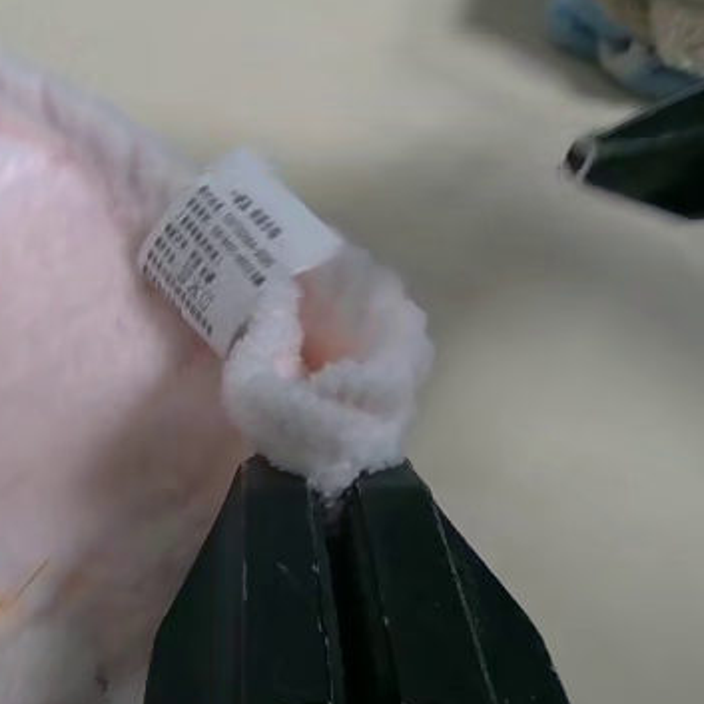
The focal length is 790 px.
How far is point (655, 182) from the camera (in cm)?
11.4
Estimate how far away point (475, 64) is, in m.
0.291
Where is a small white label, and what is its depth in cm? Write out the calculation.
Pixel: (232, 254)
Opposite edges: (174, 303), (289, 193)
Span in the image = √((289 - 174)² + (303 - 193)²) = 159 px
Physical span ≈ 2.3 cm
Distance = focal length × physical span / span in the image = 790 × 2.3 / 159 = 11.4 cm
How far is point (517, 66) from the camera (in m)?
0.296
